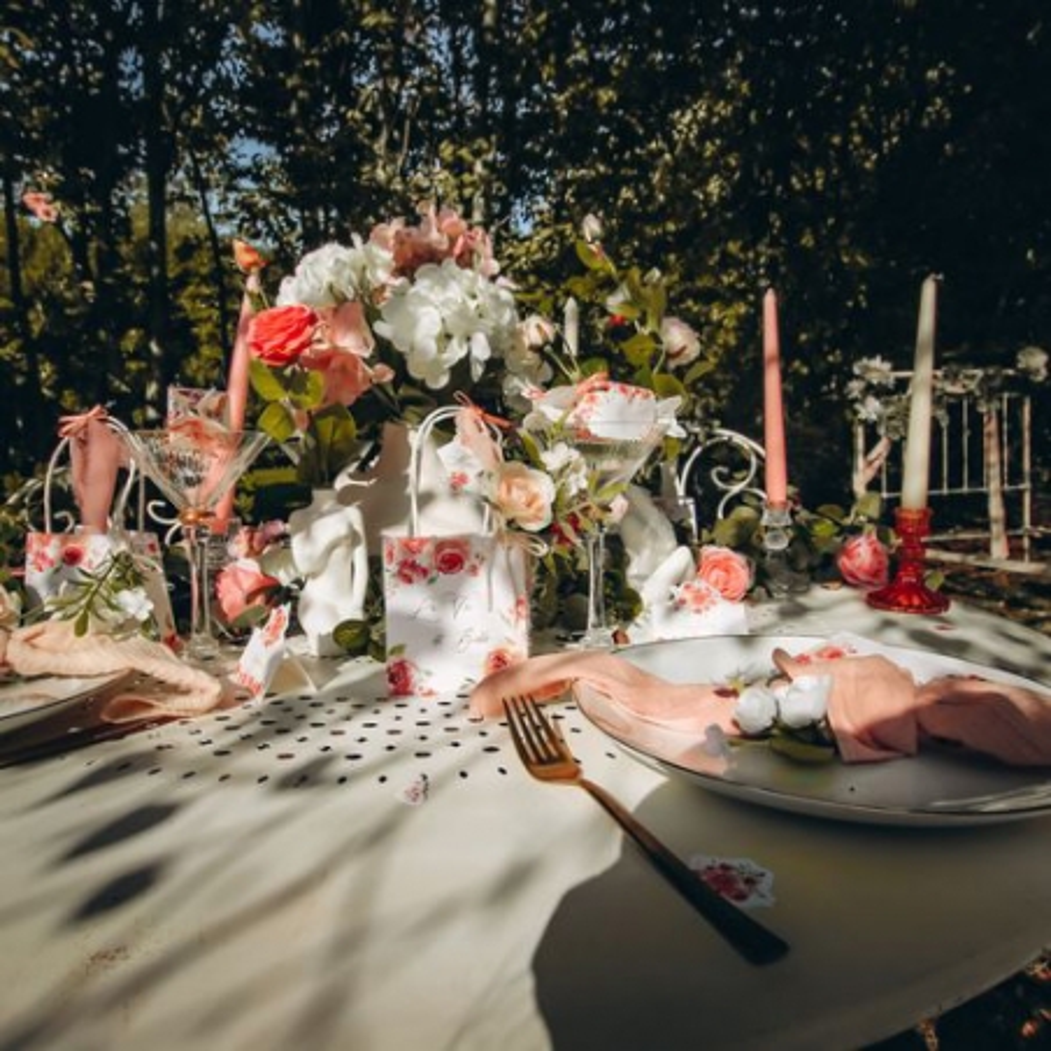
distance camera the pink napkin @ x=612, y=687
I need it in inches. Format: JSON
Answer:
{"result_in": 31.5}
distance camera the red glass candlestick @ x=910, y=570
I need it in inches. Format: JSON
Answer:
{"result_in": 45.3}
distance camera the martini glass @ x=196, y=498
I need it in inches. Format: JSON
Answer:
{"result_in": 37.9}
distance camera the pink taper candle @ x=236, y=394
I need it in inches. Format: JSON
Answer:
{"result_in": 40.4}
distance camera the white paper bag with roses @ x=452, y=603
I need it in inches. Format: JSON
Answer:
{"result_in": 36.1}
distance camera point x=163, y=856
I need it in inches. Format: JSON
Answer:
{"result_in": 26.3}
